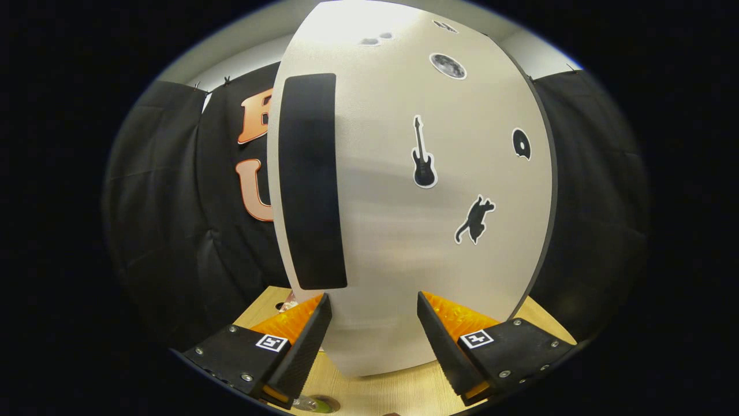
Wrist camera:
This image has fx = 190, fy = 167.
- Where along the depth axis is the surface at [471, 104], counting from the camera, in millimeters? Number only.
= 107
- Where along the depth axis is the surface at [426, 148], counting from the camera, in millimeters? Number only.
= 113
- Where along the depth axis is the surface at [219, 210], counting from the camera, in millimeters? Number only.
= 527
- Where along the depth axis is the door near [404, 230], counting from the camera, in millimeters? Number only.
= 124
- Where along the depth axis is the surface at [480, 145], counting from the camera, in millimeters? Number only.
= 116
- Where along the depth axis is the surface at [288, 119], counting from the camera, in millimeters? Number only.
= 94
